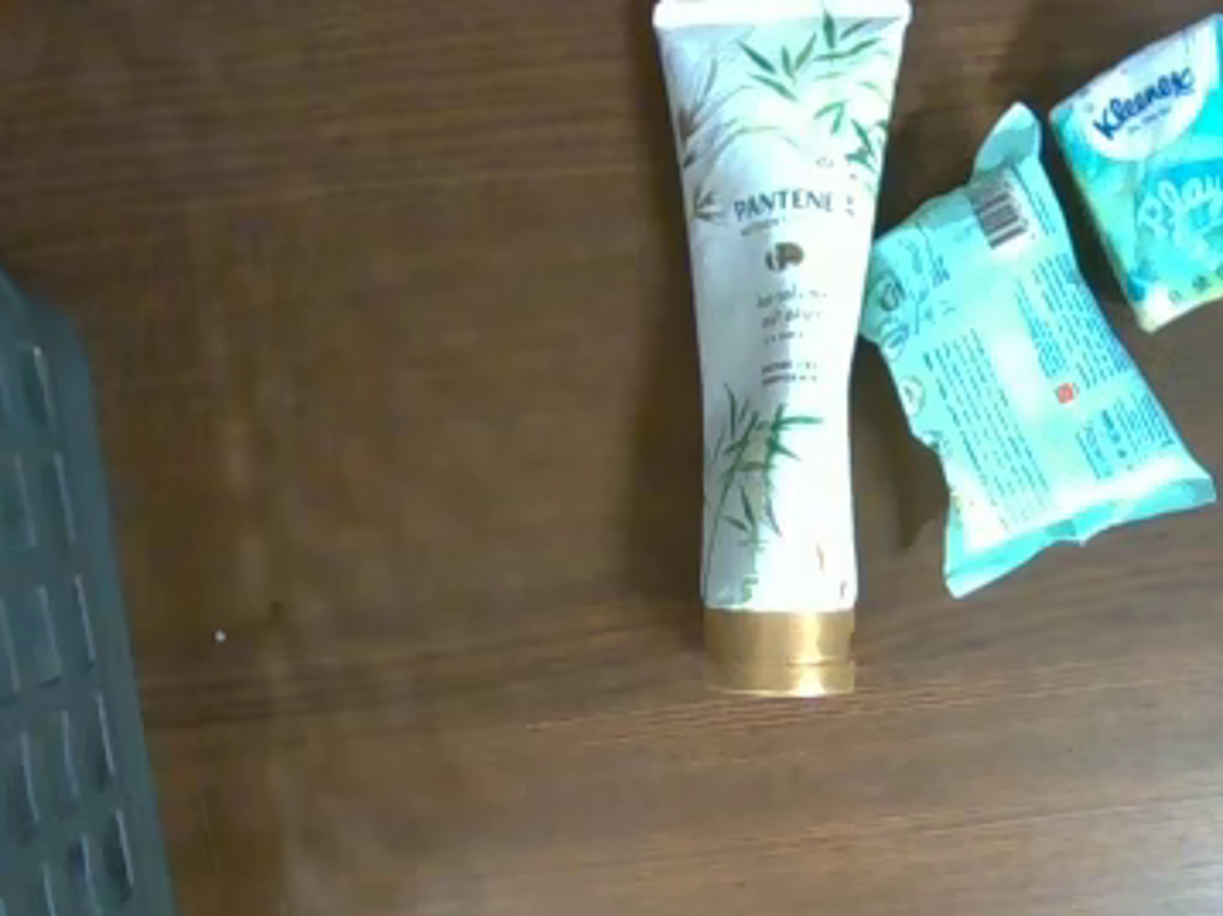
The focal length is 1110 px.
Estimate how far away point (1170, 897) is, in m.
0.393
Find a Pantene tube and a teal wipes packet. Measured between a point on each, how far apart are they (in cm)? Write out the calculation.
Pantene tube: at (780, 66), depth ≈ 32.8 cm
Teal wipes packet: at (1036, 415), depth ≈ 32.8 cm
Gap across the image ≈ 12.8 cm
Depth gap = 32.8 - 32.8 = 0.0 cm
Distance = √(gap across the image² + depth gap²) = √(12.8² + 0.0²) = 12.8 cm
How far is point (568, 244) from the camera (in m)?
0.358
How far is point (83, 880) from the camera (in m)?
0.317
